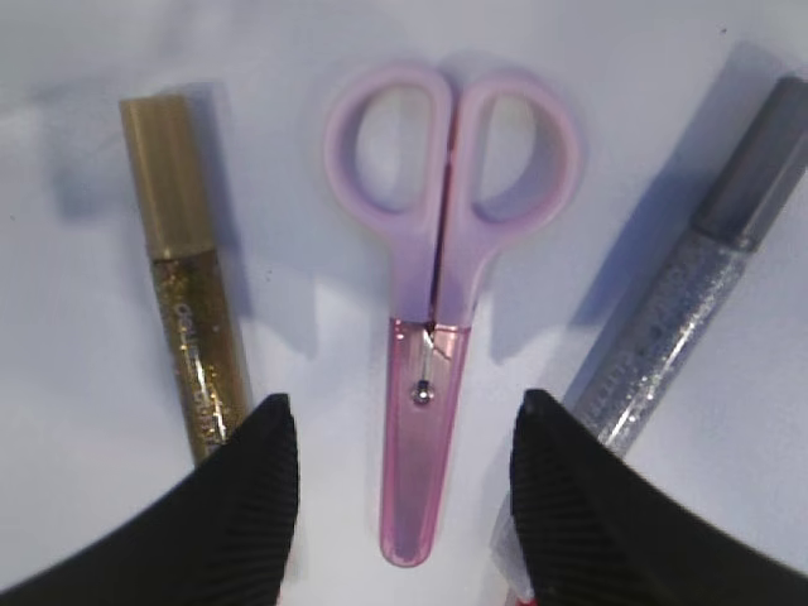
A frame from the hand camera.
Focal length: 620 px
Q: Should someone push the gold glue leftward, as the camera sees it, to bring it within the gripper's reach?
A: no
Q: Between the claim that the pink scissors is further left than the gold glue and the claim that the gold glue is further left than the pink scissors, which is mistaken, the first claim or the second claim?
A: the first claim
